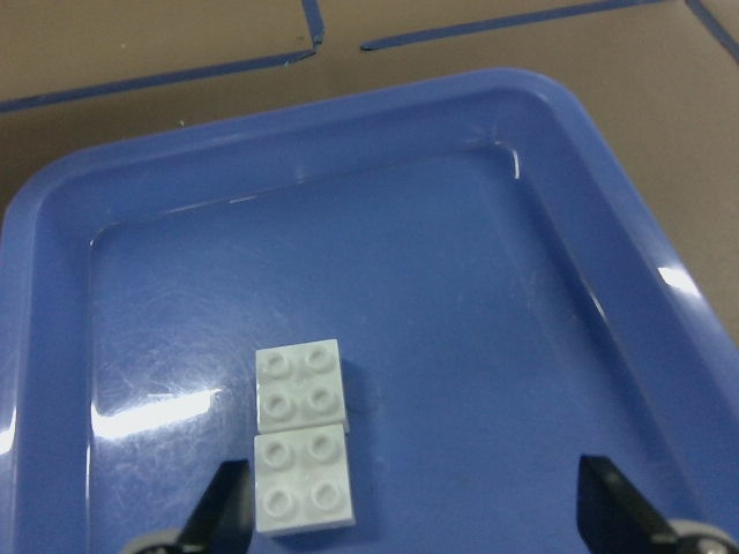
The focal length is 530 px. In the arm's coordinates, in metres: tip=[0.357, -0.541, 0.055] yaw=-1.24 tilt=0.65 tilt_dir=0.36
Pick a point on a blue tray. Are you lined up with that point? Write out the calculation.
Blue tray: pixel (450, 225)
Where the gripper would land if lowered vertically: (409, 498)
Offset right in the image ≈ 0.026 m
Offset up in the image ≈ 0.122 m
Image right, in the arm's axes = (cos(yaw), sin(yaw)) = (cos(-1.24), sin(-1.24)) = (0.325, -0.946)
Image up, in the arm's axes = (-sin(yaw), cos(yaw)) = (0.946, 0.325)
Move = offset right × image right + offset up × image up = 0.026 × (0.325, -0.946) + 0.122 × (0.946, 0.325) = (0.124, 0.015) m
Target = tip + move = (0.357, -0.541) + (0.124, 0.015) = (0.481, -0.526) m
Distance to move = √(0.124² + 0.015²) = 0.125 m
Lined up (within 0.02 m)? 0.125 ≥ 0.02, so no
